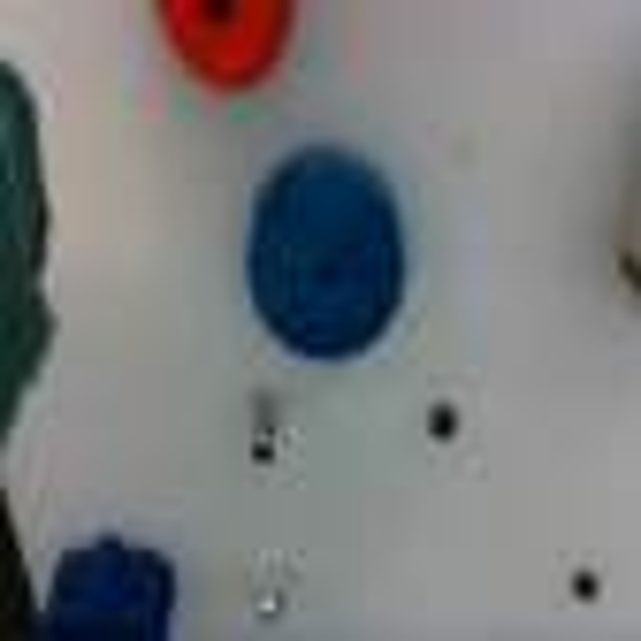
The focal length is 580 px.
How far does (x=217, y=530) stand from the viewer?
36.5 cm

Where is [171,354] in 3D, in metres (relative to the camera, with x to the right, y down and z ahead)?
(-0.088, 0.020, 0.325)

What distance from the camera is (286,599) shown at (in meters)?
0.375

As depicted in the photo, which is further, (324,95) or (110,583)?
(110,583)

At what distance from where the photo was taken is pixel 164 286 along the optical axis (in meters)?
0.311

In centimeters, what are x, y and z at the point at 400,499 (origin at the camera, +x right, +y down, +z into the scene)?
(4.6, 10.8, 33.8)

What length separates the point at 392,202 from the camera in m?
0.272

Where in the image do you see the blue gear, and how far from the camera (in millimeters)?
[331,255], 268 millimeters

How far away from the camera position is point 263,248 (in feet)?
0.895

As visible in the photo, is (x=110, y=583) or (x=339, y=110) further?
(x=110, y=583)

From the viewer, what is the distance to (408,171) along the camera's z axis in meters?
0.271

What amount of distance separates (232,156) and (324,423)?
0.154 meters

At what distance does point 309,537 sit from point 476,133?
0.260 meters

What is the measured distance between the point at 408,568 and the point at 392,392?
0.428 ft

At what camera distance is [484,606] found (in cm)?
35.7

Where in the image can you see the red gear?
(225, 34)

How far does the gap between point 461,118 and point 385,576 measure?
0.931 feet

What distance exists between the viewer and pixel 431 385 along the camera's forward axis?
310 mm
